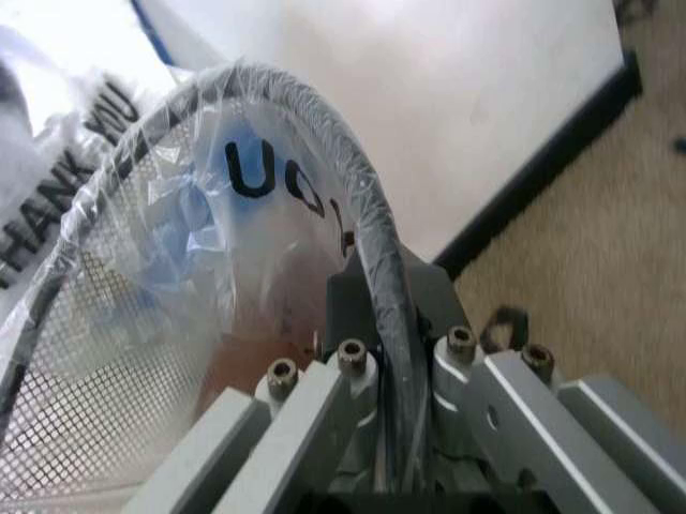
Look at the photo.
- the surface at [90, 468] vs the surface at [657, 108] farther: surface at [657, 108]
- farther of the surface at [478, 108] and the translucent blue-trimmed plastic bag near [162, 224]: surface at [478, 108]
- camera depth of the surface at [661, 259] (cm): 38.7
- lens-to-surface at [160, 141] distance (cm): 16.4
- depth of the surface at [273, 133] (cm): 14.2
- direct distance the translucent blue-trimmed plastic bag near [162, 224]–the surface at [661, 259] (cm): 50.0
- camera-to-surface at [250, 232] distance (cm): 18.3
